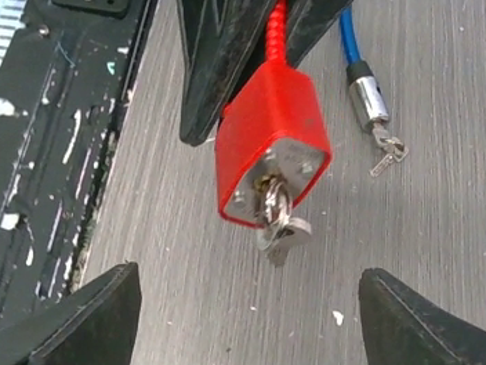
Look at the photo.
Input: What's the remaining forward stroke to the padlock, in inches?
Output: 0.4
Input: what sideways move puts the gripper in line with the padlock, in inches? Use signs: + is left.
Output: -0.2
